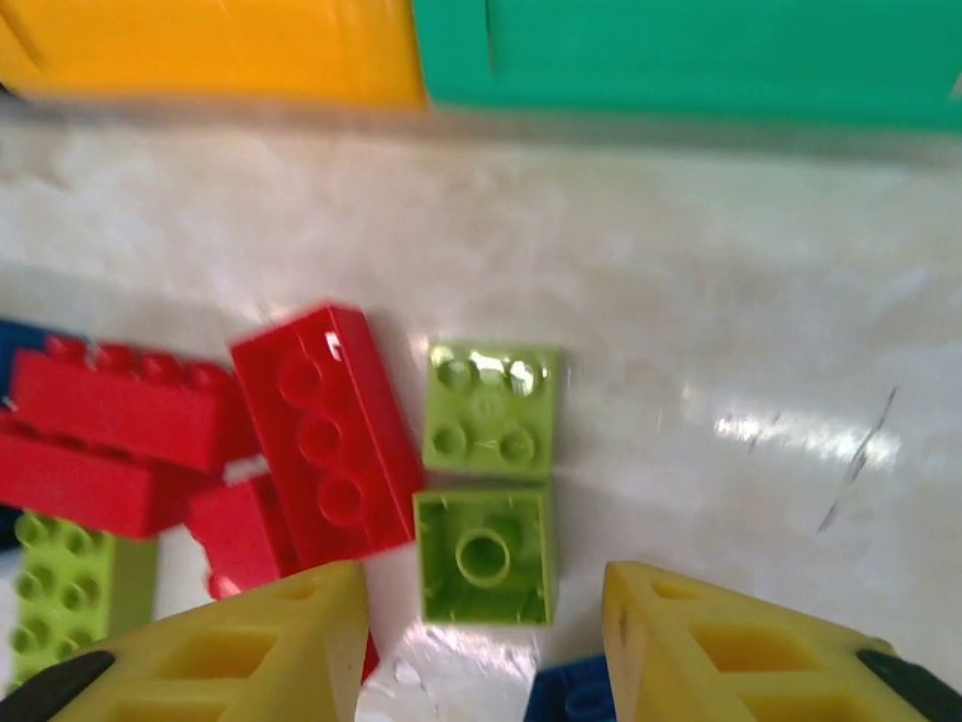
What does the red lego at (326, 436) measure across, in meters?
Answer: 0.036m
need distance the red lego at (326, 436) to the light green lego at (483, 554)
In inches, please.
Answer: 1.9in
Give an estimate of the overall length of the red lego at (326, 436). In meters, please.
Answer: 0.063m
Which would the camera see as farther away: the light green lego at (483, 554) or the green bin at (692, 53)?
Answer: the light green lego
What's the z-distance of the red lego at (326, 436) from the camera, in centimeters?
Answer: 14.9cm
